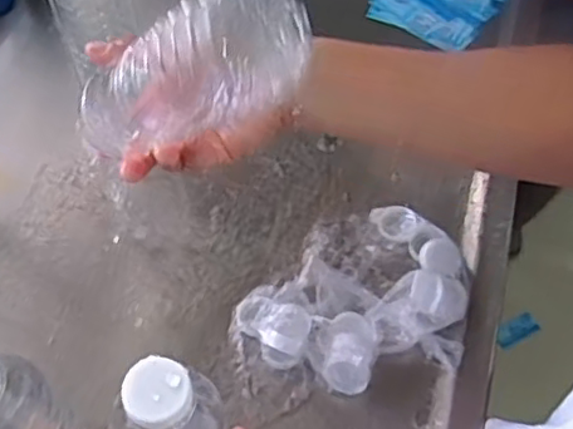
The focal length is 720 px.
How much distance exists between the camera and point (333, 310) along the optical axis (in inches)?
22.01

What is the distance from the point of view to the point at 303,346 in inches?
21.09

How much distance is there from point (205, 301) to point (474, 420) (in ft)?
0.725

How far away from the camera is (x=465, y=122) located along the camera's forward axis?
43.9 cm

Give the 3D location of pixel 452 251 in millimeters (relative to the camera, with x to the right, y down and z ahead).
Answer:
(134, 30, 585)

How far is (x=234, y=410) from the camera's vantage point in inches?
20.81

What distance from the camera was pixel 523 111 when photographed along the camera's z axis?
431 mm

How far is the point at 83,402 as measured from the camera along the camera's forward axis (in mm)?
523

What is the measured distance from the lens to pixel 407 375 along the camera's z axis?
553 millimetres

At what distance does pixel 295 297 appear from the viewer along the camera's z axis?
1.823 ft

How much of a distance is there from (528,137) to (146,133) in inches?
9.41

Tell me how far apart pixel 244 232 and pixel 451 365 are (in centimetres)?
19.9

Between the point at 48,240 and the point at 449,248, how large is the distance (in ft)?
1.097

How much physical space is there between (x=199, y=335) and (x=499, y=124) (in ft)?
0.912

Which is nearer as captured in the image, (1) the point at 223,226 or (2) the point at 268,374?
(2) the point at 268,374

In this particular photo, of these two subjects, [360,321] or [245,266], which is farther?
[245,266]

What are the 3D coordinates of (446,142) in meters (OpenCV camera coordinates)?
(0.099, -0.045, 0.445)

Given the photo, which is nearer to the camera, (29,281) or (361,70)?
(361,70)

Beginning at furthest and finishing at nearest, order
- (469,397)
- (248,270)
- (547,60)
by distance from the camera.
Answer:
(248,270) > (469,397) > (547,60)

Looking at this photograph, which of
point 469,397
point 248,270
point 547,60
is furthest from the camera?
point 248,270

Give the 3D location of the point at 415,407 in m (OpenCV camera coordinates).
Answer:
(0.094, 0.141, 0.535)

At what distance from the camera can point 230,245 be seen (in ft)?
1.992

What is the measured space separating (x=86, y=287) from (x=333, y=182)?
0.232m
